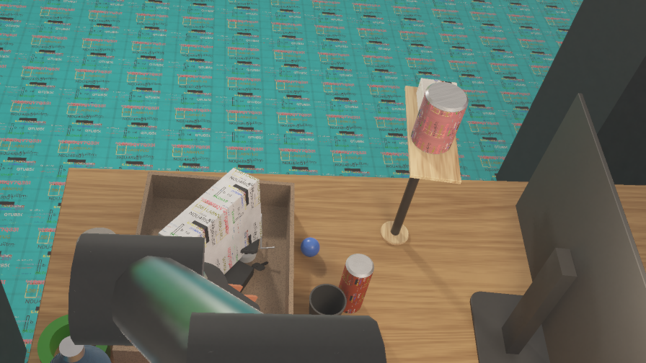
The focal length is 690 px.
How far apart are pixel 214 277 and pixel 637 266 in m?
0.584

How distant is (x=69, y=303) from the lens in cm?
61.3

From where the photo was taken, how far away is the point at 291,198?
4.612ft

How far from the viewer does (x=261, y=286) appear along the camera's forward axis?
1.341 metres

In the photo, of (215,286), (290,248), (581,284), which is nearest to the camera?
(215,286)

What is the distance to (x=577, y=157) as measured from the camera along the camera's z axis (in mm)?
1162

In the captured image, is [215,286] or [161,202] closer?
[215,286]

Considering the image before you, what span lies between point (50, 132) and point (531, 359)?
6.729 ft

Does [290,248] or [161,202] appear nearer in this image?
[290,248]

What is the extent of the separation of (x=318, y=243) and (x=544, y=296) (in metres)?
0.453

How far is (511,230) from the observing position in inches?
60.49

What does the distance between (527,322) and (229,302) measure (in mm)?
864

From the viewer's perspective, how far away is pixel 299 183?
5.048 feet

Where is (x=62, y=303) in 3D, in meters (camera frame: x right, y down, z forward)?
(-0.479, 0.225, 1.261)

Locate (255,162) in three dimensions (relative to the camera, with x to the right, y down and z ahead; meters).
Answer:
(-0.266, -0.075, 2.706)

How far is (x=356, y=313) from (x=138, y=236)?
2.445 ft

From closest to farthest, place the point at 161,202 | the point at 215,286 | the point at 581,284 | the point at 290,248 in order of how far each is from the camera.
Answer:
the point at 215,286 < the point at 581,284 < the point at 290,248 < the point at 161,202

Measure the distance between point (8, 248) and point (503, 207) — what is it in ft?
5.370

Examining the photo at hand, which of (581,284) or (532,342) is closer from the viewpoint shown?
(581,284)

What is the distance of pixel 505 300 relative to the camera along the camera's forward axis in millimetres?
1394

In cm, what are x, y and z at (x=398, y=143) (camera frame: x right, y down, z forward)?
(31.7, -15.9, 289.2)

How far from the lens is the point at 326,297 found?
4.232ft

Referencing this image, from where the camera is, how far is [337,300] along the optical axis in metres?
1.282
